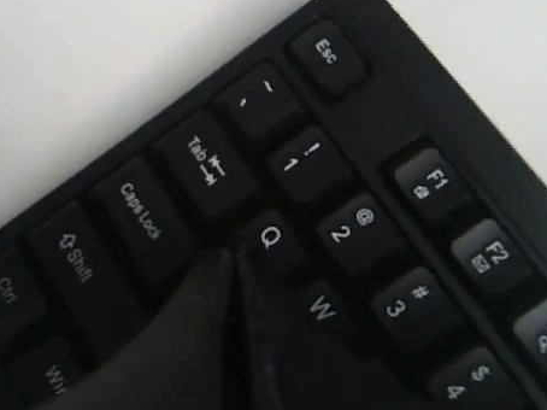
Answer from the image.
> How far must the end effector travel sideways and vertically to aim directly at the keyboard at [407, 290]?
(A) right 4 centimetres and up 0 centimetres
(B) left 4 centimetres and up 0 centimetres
A
